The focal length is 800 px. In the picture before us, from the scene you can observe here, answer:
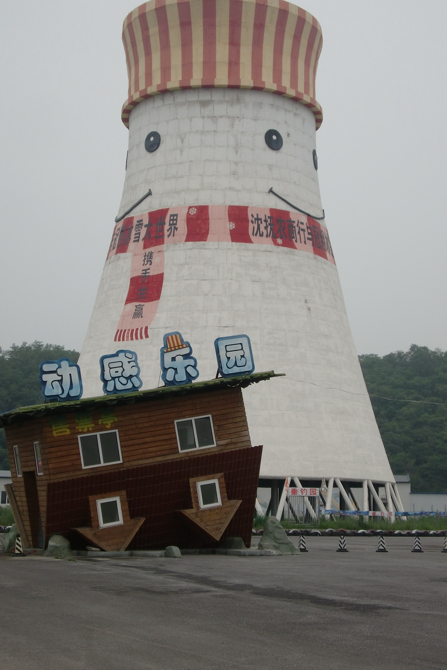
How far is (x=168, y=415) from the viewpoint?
2580 centimetres

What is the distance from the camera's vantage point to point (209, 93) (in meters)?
41.6

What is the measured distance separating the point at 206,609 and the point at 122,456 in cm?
1305

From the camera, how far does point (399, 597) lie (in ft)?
46.5

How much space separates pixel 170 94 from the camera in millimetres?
42281

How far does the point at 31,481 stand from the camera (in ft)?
88.2

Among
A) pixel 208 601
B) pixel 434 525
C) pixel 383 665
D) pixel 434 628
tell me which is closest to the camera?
pixel 383 665

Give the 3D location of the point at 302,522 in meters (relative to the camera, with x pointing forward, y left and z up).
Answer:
(38.38, -3.79, -8.94)

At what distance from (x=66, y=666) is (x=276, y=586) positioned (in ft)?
23.8

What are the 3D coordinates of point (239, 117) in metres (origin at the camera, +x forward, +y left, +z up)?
(41.44, -0.80, 11.24)

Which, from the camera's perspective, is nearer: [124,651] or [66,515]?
[124,651]

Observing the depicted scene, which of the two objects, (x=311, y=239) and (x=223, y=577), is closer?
(x=223, y=577)

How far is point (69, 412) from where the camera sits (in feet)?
80.8

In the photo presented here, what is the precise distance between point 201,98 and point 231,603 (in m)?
33.2

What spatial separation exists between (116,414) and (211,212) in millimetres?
17088

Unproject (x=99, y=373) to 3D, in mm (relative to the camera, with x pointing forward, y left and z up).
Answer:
(39594, 6110, -1892)

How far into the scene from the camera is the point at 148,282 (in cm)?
3953

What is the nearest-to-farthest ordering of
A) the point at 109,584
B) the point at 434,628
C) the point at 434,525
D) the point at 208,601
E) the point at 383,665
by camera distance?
1. the point at 383,665
2. the point at 434,628
3. the point at 208,601
4. the point at 109,584
5. the point at 434,525

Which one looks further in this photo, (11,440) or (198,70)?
(198,70)

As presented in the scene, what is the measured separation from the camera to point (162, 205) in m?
40.7

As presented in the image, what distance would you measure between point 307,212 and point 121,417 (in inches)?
800

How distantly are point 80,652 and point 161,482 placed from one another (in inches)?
618

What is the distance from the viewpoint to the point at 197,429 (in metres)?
26.0
